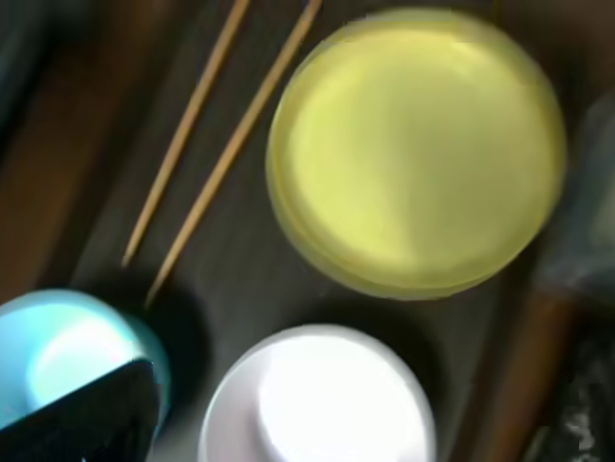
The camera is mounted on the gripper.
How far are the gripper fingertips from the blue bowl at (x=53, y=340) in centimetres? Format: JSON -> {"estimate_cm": 26.4}
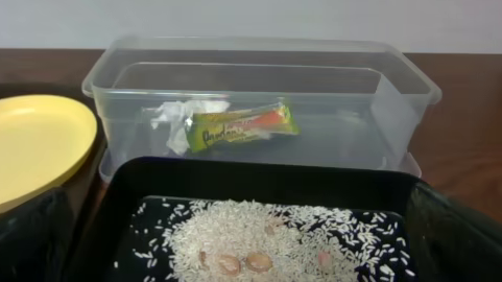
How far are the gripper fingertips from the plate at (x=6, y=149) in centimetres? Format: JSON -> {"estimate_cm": 36.5}
